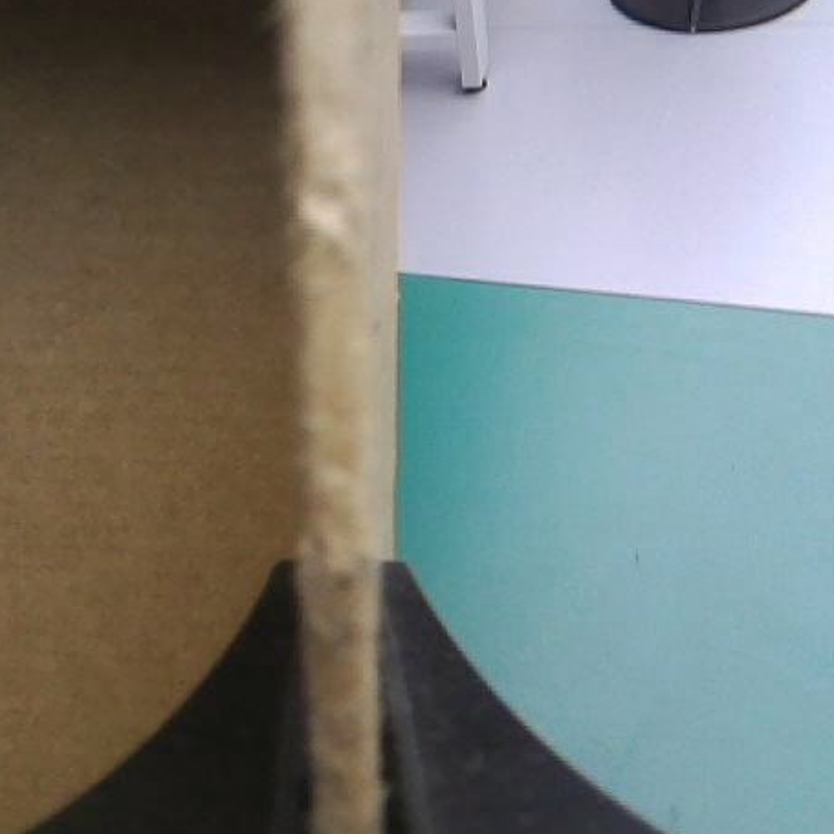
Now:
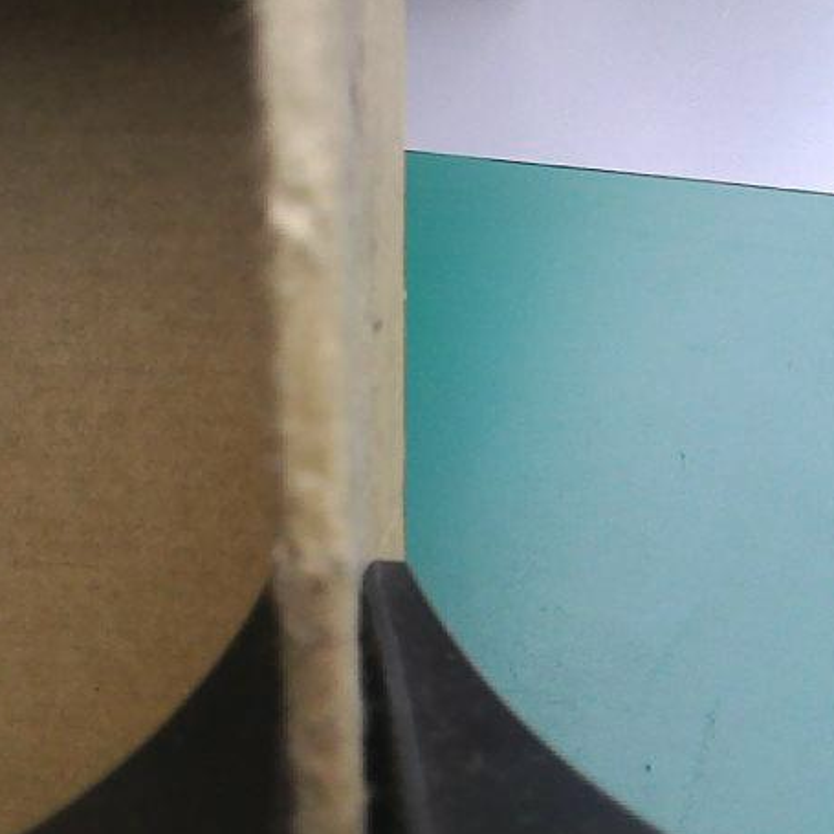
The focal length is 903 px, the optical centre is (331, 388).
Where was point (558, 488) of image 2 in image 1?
[520, 590]
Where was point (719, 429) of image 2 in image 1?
[668, 531]
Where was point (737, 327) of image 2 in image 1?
[681, 433]
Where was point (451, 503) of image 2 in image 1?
hidden
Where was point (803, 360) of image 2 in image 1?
[742, 464]
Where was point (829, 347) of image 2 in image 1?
[765, 452]
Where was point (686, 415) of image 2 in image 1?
[637, 517]
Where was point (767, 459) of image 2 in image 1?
[713, 559]
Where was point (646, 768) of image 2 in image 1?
out of view
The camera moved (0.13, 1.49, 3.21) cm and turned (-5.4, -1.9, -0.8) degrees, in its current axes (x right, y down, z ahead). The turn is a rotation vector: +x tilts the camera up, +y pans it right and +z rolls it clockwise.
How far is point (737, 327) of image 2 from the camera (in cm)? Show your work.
Match in image 1: (681, 433)
Lens distortion: small
Corrected for the turn = (681, 433) rotated by (5.4, 1.9, 0.8) degrees = (716, 353)
Parallax in y = 353 - 327 = 26 px
Pixels from centre = 353 - 388 = -35 px
Depth = (focal length · move down - pixels from centre · move ahead) / parallax = (903 · 1.49 - (-35) · 3.21) / 26 = (1345.47 - (-112.35)) / 26 = 1457.82 / 26 = 56.1 cm
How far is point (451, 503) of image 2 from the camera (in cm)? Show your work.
Match in image 1: hidden, so can't triangulate
Depth by eye ≈ 53.6 cm
